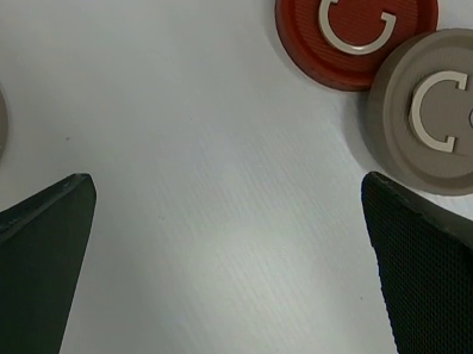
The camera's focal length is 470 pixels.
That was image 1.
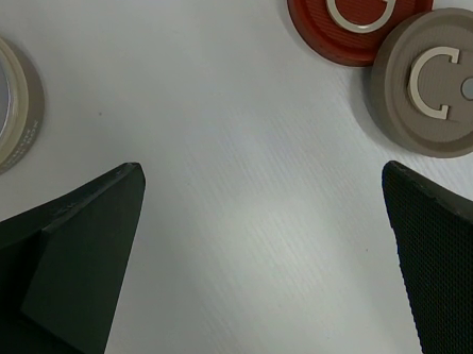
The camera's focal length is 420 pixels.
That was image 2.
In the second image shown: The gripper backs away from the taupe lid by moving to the left.
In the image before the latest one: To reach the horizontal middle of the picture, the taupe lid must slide left.
